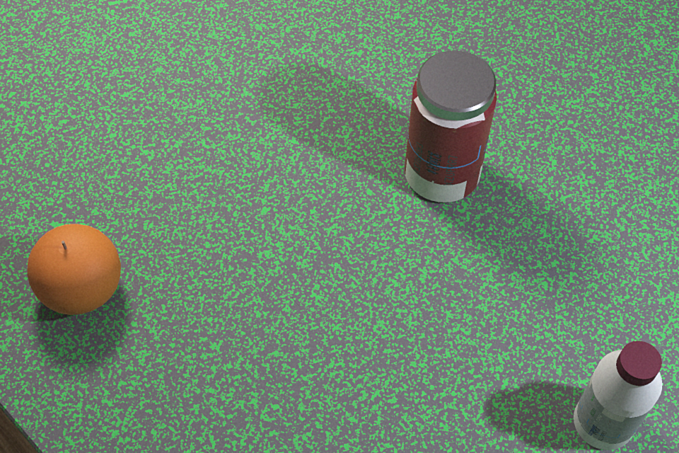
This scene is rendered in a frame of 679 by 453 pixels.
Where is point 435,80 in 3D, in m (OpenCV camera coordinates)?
(0.079, -0.121, 0.889)

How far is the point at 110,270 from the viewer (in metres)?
0.896

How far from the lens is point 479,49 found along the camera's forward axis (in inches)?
42.81

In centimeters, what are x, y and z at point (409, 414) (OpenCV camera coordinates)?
(5.8, 15.5, 88.6)

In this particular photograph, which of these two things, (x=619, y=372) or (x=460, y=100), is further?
(x=460, y=100)

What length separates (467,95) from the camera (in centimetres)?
88.1

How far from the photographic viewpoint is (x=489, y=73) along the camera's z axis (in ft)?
2.930

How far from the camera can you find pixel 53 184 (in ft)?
3.281

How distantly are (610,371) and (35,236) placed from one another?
1.689 ft

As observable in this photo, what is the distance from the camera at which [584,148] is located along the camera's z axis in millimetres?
1025

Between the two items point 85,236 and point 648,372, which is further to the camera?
point 85,236

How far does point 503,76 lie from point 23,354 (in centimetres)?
52.5

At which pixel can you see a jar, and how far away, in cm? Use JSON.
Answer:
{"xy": [449, 125], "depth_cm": 88.8}

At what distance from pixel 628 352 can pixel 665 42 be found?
0.436m

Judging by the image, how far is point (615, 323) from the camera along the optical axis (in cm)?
93.1

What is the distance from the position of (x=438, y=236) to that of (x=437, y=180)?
0.052 metres

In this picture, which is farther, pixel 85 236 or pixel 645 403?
pixel 85 236

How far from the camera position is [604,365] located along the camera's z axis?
0.809 meters
